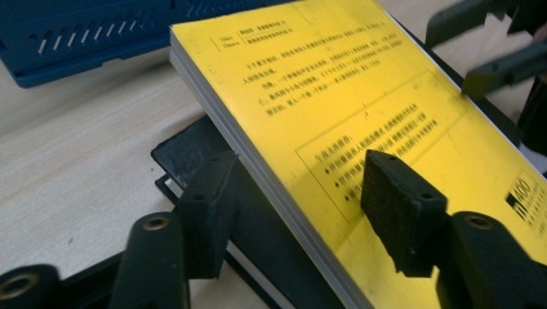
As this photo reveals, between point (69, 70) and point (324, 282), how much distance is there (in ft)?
0.534

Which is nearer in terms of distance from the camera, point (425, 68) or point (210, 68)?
point (210, 68)

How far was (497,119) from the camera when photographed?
199 millimetres

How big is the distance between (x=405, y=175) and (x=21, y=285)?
8.9cm

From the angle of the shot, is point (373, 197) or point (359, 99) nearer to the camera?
point (373, 197)

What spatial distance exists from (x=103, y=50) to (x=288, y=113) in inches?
4.82

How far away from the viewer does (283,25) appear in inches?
5.21

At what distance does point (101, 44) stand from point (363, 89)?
0.463ft

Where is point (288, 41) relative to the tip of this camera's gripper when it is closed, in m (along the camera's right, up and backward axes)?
(-0.003, 0.058, -0.013)

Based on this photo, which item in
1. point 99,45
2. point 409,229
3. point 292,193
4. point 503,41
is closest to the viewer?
point 409,229

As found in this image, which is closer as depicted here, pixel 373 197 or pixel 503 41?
pixel 373 197

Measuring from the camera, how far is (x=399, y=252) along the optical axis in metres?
0.072

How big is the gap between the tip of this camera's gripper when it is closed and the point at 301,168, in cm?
2.0

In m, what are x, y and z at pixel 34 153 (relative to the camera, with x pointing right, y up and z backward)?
(-0.110, 0.000, -0.128)

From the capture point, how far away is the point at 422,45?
215 mm

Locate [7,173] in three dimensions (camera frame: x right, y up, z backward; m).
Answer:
(-0.116, -0.008, -0.121)

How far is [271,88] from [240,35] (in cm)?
3.0

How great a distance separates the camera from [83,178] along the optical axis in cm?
13.0

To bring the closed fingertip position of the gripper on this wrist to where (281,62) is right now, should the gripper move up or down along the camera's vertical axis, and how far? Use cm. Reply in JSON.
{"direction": "up", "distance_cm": 4.6}

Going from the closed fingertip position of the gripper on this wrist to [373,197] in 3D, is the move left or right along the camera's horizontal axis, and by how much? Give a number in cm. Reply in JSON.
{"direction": "right", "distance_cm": 2.2}

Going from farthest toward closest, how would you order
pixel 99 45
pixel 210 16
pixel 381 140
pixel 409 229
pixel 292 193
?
1. pixel 210 16
2. pixel 99 45
3. pixel 381 140
4. pixel 292 193
5. pixel 409 229

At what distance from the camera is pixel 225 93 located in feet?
0.316

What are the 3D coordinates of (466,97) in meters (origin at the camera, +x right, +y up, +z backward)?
(0.117, 0.035, -0.168)

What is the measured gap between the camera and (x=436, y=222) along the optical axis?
6.6 centimetres

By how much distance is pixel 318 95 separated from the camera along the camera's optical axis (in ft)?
0.373

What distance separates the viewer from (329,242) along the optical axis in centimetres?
8.6

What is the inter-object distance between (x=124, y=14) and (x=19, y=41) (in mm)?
48
